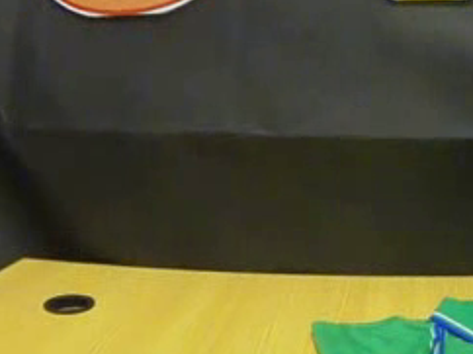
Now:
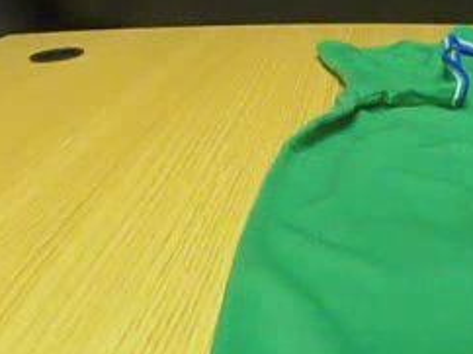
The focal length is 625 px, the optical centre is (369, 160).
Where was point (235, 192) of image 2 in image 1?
out of view
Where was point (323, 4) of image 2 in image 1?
[325, 253]
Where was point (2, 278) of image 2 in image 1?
out of view
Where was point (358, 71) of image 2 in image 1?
out of view
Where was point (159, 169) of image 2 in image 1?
out of view
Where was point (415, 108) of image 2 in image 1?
out of view
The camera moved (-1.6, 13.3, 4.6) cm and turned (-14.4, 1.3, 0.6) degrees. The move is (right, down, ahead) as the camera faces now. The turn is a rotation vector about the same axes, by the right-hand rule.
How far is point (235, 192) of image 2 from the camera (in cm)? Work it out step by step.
In image 1: out of view, so can't triangulate
Depth ≈ 27.5 cm
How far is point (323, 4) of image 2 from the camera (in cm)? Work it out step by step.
In image 1: (325, 253)
Lens distortion: too large to triangulate
Depth ≈ 64.5 cm
